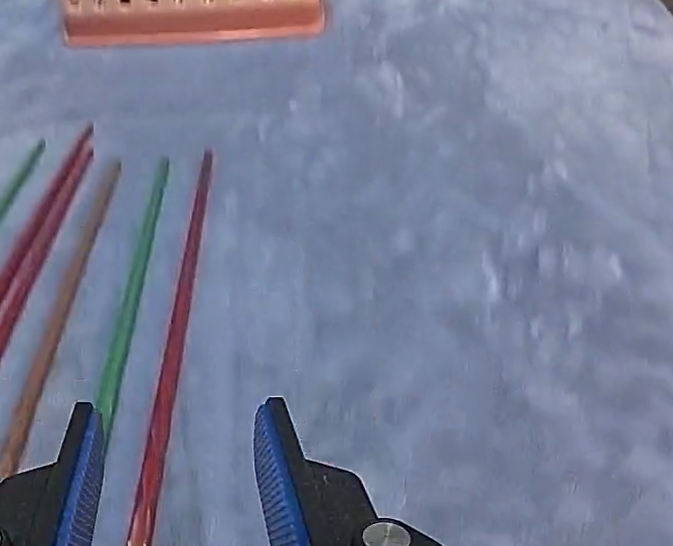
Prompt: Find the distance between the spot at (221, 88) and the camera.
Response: 35.7 centimeters

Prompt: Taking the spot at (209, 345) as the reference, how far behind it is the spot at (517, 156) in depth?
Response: 8.5 centimeters

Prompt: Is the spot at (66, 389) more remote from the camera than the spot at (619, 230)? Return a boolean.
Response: false

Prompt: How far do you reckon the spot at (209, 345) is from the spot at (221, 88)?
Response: 18.2 centimeters

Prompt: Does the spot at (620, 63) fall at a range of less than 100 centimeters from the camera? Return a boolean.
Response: true

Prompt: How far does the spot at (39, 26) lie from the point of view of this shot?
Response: 41.8 centimeters

